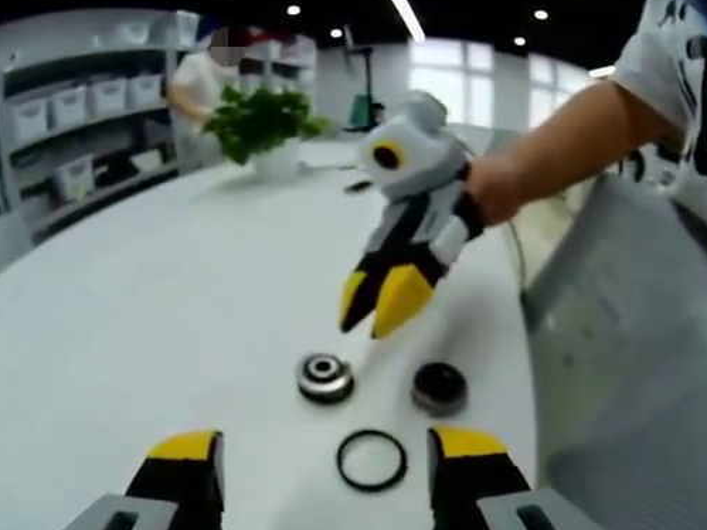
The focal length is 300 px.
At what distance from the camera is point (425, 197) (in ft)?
0.800

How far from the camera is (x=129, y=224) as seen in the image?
0.597 meters

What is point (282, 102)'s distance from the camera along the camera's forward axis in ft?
2.387

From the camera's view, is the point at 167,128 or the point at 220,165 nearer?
the point at 220,165

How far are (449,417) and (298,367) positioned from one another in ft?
0.387

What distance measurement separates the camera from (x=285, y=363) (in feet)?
0.770

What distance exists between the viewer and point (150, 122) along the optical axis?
205.8 centimetres

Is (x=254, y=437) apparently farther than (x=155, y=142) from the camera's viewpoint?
No

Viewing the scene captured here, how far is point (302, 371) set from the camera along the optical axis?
0.671 feet

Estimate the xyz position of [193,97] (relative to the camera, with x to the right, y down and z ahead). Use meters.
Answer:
(-0.773, -0.880, 1.196)

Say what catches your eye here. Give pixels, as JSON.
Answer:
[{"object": "ring", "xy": [371, 459]}]

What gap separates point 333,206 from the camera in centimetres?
61.5

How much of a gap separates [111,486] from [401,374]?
0.787 ft

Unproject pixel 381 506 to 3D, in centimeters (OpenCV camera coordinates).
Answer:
(2.1, 13.7, 13.2)

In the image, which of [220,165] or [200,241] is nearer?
[200,241]

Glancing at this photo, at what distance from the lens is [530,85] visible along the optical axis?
3.384 meters

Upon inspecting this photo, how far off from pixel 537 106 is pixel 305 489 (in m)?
5.105

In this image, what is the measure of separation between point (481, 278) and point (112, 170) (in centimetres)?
247.7
